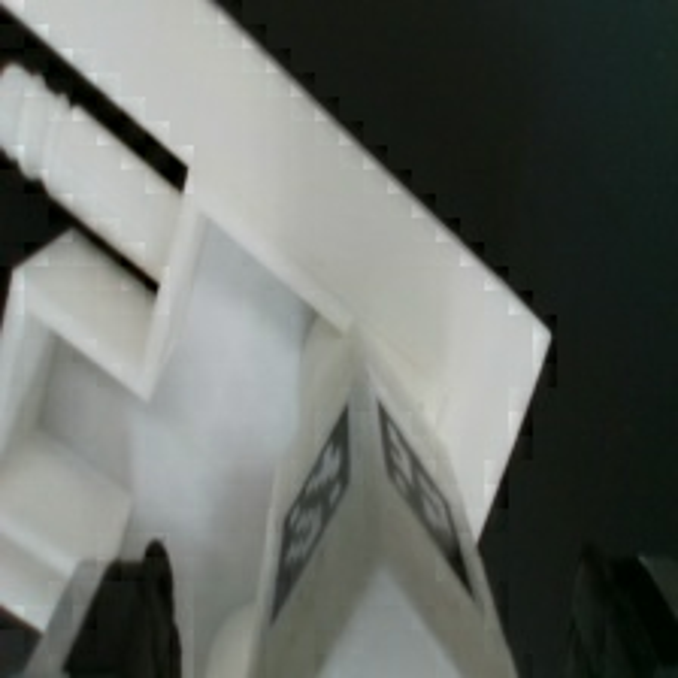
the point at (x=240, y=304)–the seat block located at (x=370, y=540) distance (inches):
4
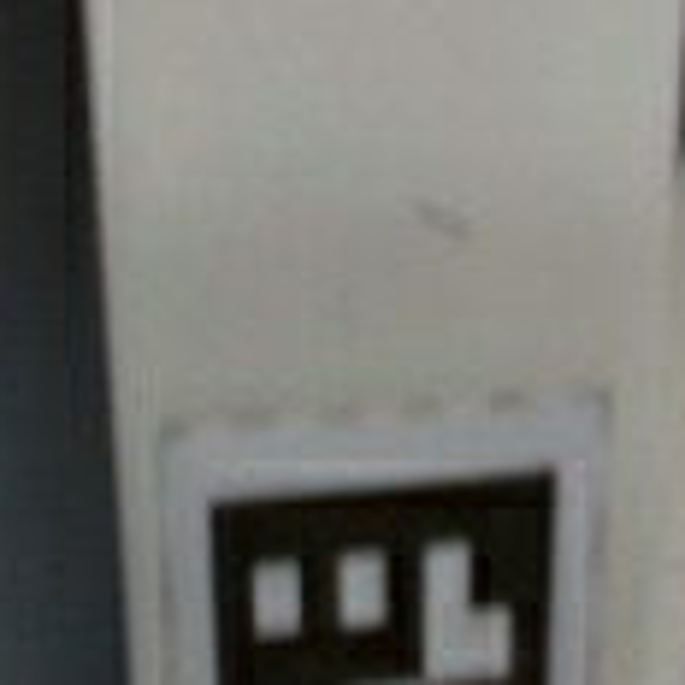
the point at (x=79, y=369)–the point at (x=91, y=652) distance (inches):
2
